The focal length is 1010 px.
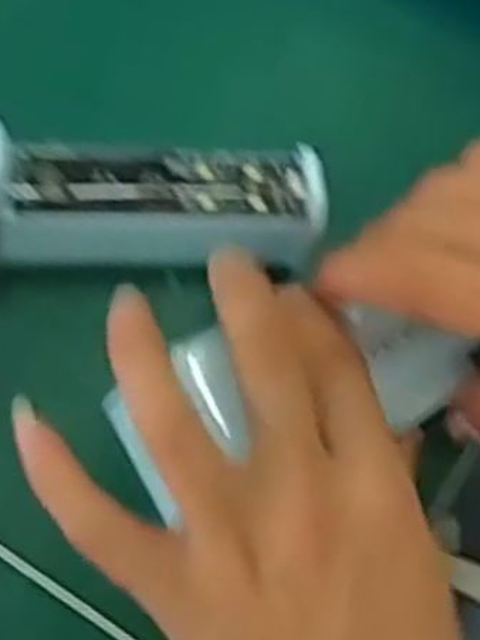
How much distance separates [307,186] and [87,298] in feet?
0.280

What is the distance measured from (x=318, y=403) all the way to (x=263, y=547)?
0.040 metres

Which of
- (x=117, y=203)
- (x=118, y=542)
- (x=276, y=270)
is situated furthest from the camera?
(x=276, y=270)

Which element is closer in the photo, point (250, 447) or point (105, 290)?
point (250, 447)

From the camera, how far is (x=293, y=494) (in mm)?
260

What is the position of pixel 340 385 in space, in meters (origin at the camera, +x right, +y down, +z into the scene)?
(0.027, 0.017, 0.277)

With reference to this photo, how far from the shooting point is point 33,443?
0.868ft

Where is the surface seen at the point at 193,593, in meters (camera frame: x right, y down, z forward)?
(-0.012, 0.068, 0.254)

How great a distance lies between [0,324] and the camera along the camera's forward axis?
1.103 feet

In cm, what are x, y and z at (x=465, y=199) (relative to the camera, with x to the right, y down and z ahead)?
(6.4, -3.5, 29.4)

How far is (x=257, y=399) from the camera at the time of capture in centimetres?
26.5

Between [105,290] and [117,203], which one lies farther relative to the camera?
[105,290]

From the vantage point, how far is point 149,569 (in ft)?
0.834

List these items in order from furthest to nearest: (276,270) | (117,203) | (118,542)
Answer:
(276,270) > (117,203) > (118,542)

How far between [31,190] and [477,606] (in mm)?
231

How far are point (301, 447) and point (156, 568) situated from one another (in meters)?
0.048

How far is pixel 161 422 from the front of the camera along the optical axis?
0.851 feet

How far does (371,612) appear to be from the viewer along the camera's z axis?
26.2 cm

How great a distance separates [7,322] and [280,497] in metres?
0.125

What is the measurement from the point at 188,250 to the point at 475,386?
0.097 meters

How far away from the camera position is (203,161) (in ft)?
1.042

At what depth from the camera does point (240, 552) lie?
25.6cm
